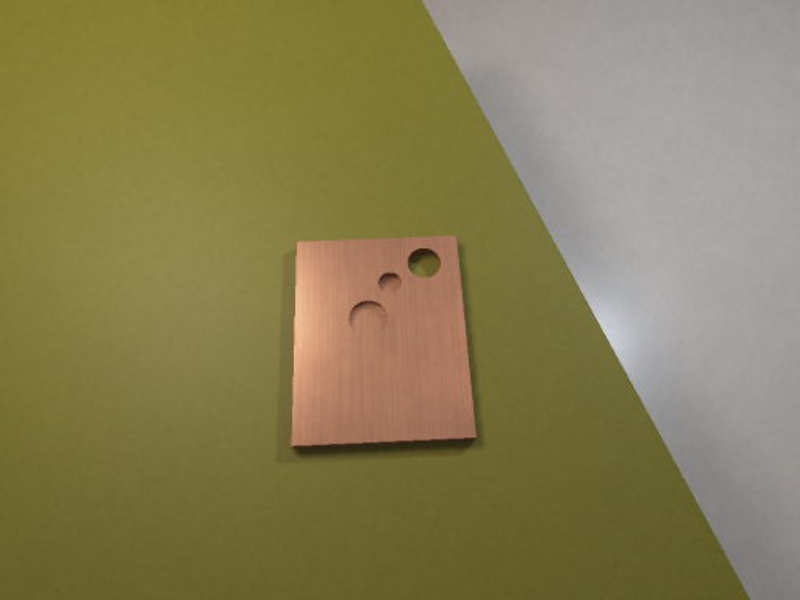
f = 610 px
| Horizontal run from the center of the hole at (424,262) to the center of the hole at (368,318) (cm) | 6 centimeters |
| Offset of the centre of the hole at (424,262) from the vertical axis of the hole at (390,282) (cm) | 3 centimeters |
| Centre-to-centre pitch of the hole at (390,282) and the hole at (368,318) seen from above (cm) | 3 centimeters |
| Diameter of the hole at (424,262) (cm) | 3 centimeters |
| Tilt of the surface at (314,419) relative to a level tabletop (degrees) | 0° |
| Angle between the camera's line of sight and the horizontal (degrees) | 66° |
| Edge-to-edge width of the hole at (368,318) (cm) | 3 centimeters |
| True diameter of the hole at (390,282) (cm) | 2 centimeters |
